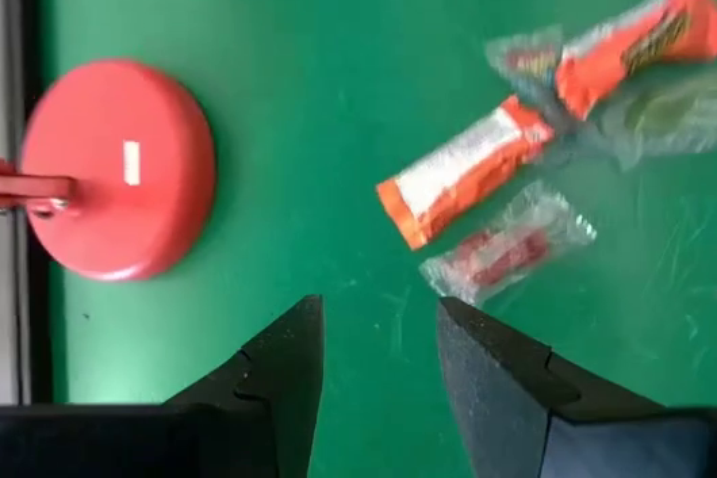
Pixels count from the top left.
fingers -> the orange-and-white candy located at (x=467, y=169): lateral, vertical, depth? Reply in plain English.
Should be 5.0cm right, 1.4cm up and 11.6cm forward.

